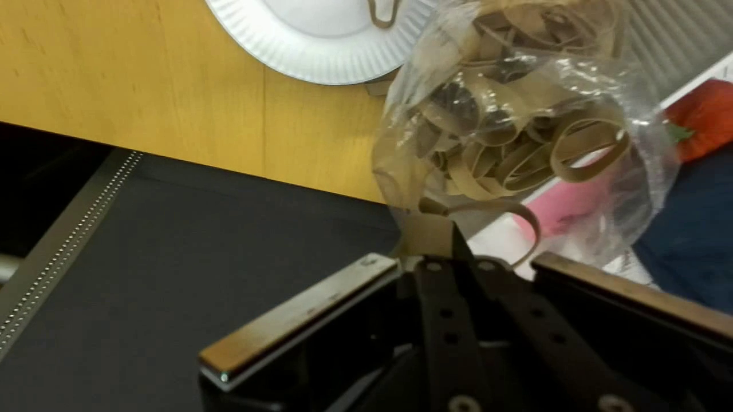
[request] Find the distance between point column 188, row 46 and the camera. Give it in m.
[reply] 0.434 m
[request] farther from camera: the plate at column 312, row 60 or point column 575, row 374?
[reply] The plate at column 312, row 60
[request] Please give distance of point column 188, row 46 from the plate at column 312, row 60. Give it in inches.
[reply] 5.3 in
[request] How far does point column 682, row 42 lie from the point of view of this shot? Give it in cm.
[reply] 24.1 cm
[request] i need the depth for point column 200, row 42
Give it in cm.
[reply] 43.0 cm
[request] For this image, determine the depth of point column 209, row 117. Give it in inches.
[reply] 19.8 in
